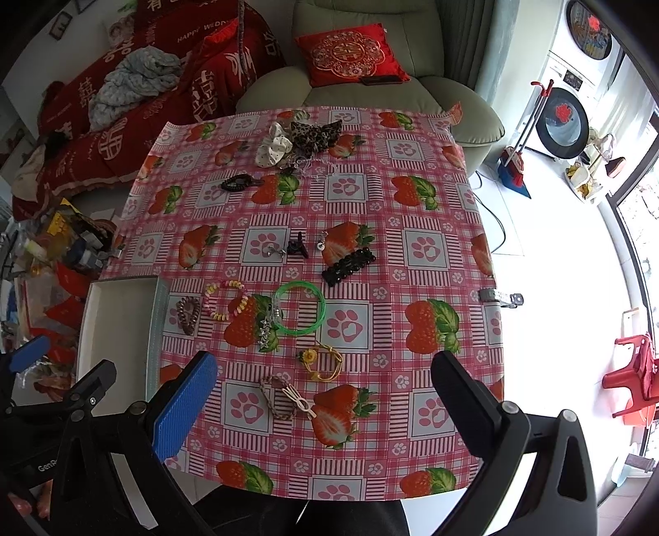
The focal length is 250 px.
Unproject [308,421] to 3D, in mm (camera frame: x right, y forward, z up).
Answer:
(-19, 294, -182)

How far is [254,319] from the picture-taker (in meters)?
0.35

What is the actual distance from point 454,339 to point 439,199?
9.92 inches

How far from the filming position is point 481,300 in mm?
342

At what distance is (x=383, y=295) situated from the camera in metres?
0.35

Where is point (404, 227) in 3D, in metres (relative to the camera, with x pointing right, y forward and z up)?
(0.132, 0.392, 0.087)

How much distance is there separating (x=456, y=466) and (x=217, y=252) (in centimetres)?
50.0

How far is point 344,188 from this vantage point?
43.0 centimetres

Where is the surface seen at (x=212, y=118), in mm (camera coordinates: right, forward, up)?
(-492, 883, 726)

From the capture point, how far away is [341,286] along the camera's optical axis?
0.36 meters

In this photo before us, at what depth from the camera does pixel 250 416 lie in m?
0.30

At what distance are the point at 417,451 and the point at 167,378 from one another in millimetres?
380

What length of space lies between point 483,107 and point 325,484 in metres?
1.16

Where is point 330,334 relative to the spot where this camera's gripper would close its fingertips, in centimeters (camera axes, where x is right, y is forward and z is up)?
(0.9, 20.7, -3.5)

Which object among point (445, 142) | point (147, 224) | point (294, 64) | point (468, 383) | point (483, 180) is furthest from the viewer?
point (483, 180)

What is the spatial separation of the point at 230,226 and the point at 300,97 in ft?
2.19

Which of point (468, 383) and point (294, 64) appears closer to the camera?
point (468, 383)

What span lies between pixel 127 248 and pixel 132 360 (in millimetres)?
247

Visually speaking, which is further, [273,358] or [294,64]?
[294,64]

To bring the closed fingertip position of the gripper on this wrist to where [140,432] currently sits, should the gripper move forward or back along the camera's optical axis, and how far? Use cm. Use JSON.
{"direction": "back", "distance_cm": 7.9}

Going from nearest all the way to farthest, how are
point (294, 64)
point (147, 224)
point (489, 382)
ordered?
point (489, 382)
point (147, 224)
point (294, 64)

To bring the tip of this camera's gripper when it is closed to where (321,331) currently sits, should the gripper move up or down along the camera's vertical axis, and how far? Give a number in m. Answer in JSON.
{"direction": "down", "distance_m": 0.031}

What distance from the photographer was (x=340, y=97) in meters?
0.73

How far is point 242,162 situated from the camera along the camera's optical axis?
478 millimetres

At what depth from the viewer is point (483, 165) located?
119.7cm

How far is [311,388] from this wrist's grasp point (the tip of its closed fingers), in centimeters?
21.0

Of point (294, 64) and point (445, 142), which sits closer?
point (445, 142)
